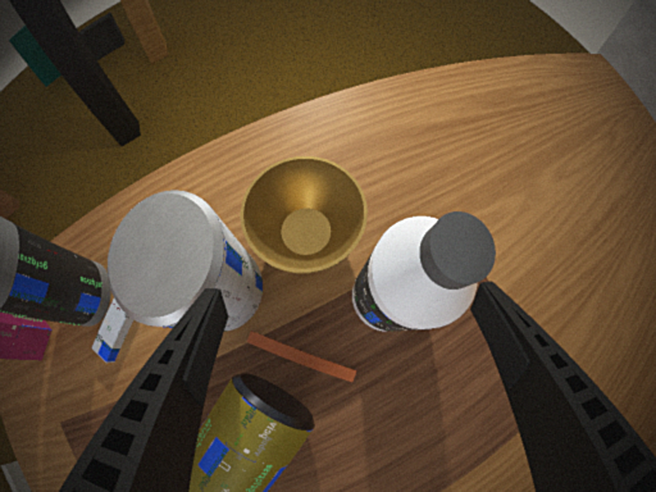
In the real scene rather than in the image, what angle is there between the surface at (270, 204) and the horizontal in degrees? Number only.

58

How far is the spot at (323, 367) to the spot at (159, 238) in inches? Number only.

6

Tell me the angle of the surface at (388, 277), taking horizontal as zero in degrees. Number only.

58

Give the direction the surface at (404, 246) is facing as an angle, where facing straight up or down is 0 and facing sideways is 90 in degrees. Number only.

58

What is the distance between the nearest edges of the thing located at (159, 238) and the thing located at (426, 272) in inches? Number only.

3

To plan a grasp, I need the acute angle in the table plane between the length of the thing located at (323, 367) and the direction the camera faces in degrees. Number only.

74

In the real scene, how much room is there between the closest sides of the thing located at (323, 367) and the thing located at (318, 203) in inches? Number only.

2

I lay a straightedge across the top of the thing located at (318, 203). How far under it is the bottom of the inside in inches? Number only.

2

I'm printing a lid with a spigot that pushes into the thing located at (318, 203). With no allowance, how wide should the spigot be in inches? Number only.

3

